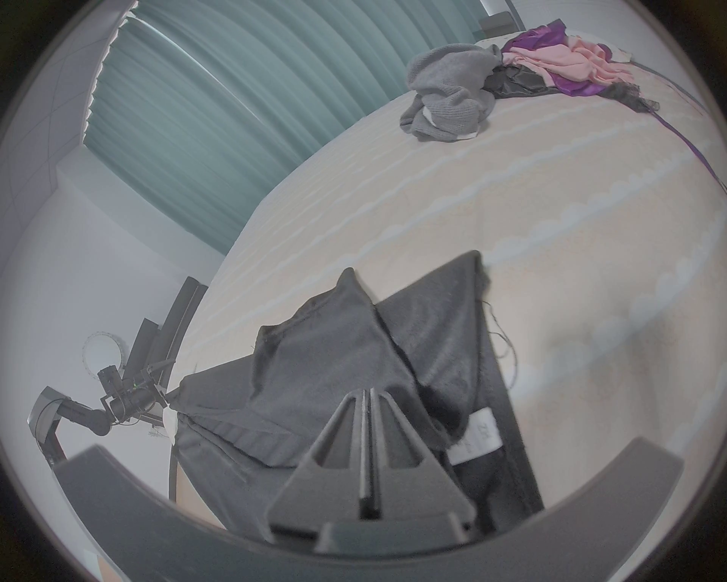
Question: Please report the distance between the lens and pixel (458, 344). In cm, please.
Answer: 9.3 cm

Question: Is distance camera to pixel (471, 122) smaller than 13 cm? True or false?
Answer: False

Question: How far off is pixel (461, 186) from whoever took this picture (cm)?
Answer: 16.3 cm

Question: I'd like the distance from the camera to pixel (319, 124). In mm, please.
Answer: 1119 mm

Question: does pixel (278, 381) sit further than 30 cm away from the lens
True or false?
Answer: False

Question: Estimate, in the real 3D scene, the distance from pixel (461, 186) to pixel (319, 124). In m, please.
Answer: 1.506 m

